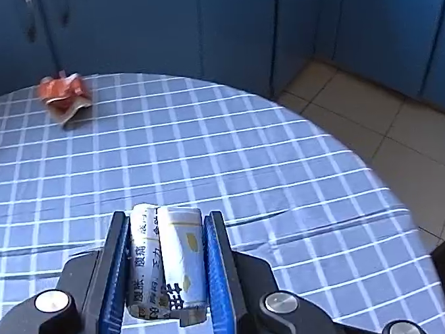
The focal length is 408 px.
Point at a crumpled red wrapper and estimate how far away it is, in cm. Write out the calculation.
Location: (63, 97)
Edges: (45, 108), (85, 83)
Size in the image = √((85 - 45)² + (108 - 83)²) = 47 px
Real size ≈ 5.2 cm
Distance = focal length · real size / size in the image = 408 · 5.2 / 47 = 45.1 cm
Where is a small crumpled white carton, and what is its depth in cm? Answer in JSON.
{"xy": [168, 264], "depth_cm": 10.1}
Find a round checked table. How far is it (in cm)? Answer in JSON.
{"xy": [300, 168], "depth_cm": 34.9}
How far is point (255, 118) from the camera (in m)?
0.41
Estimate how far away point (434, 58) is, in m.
1.16
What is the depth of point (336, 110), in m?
1.33
